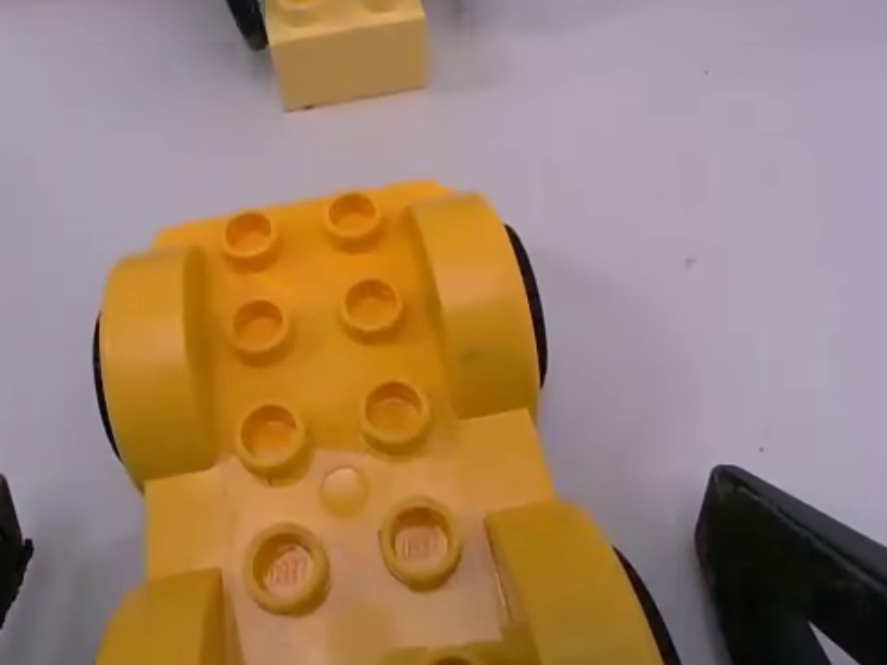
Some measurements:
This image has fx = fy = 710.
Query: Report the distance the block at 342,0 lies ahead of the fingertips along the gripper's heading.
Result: Roughly 0.082 m.
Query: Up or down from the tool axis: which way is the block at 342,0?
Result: Up.
